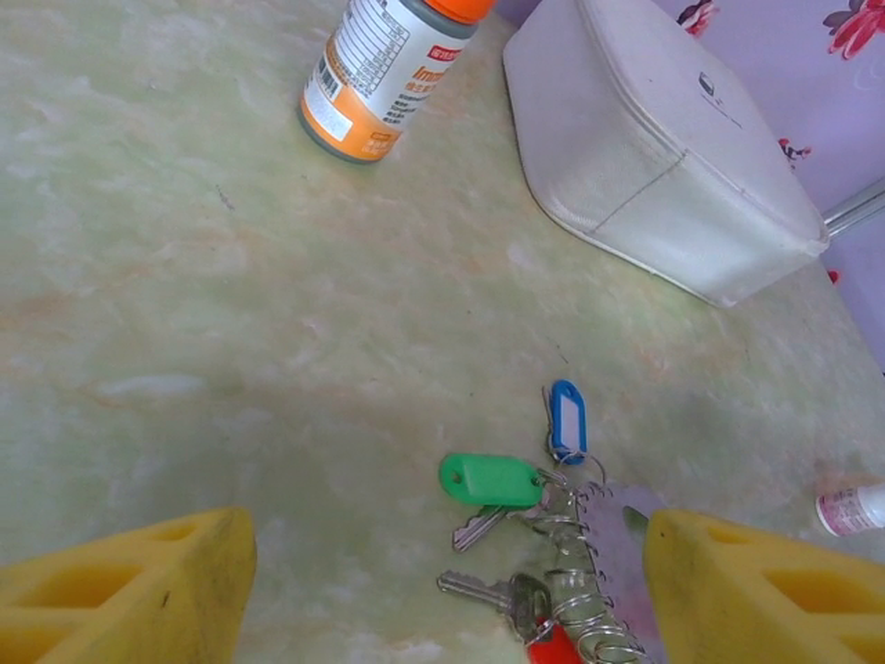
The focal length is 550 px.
Query: Width of the green-tagged key greater than 3.2 cm?
Result: nope
Query: Checking: how far is the green-tagged key from my camera right now? A rough figure will do. Reply in plain English.
Result: The distance from the camera to the green-tagged key is 22 cm.
